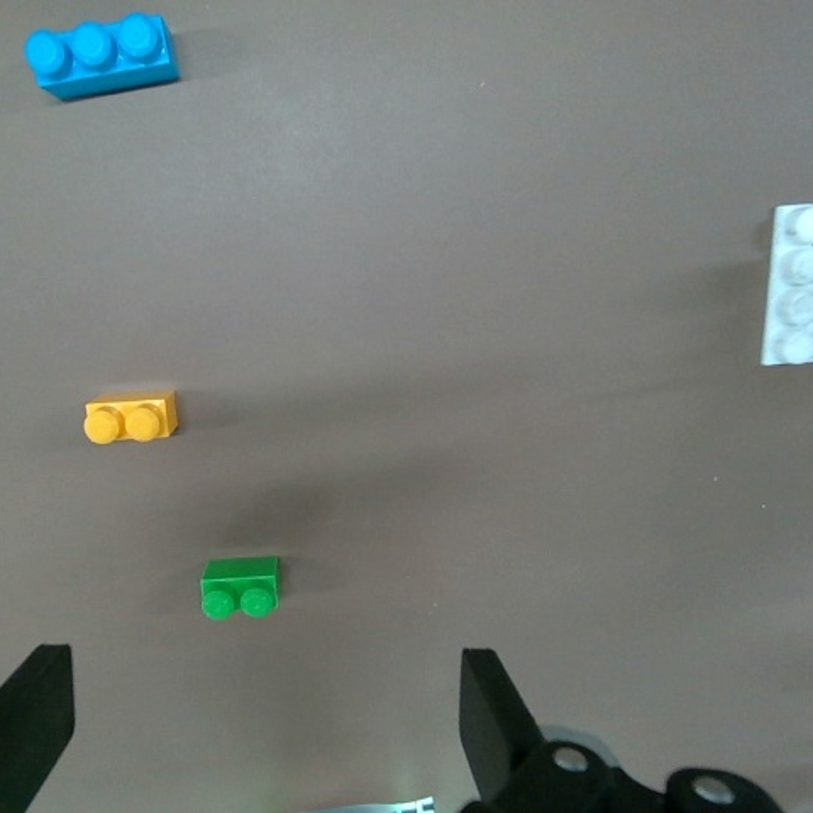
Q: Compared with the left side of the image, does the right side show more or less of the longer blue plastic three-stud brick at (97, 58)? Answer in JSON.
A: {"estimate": "less"}
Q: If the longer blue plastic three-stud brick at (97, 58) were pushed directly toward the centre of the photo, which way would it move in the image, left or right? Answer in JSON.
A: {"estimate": "right"}
